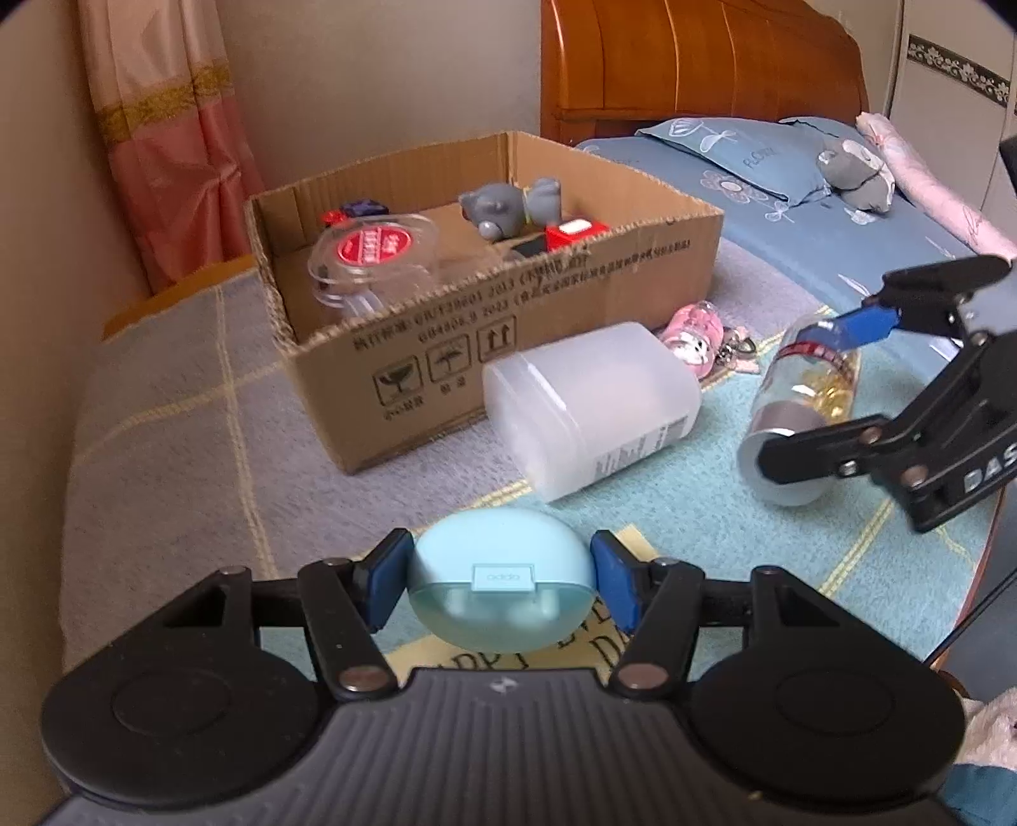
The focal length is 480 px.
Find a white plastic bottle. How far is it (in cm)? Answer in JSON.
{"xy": [592, 407], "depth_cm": 18.7}
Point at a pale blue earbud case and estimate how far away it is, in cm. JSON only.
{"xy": [501, 588], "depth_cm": 12.1}
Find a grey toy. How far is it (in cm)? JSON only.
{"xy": [509, 207], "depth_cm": 30.5}
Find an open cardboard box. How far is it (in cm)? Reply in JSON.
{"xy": [541, 318], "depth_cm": 21.5}
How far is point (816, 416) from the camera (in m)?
0.149
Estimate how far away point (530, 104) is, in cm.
101.1
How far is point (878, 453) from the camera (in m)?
0.112
